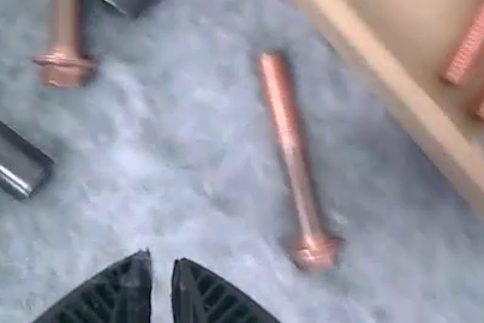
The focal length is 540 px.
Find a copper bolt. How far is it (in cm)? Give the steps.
Position in the image: (315, 250)
Edge pixels: (281, 57), (318, 268)
Apparent size = sqrt((318 - 281)^2 + (268 - 57)^2) = 214 px
Real size ≈ 7.8 cm
Distance from the camera = focal length * real size / apparent size = 540 * 7.8 / 214 = 19.7 cm
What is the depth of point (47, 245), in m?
0.210
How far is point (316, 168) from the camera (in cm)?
20.1
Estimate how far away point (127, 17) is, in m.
0.195
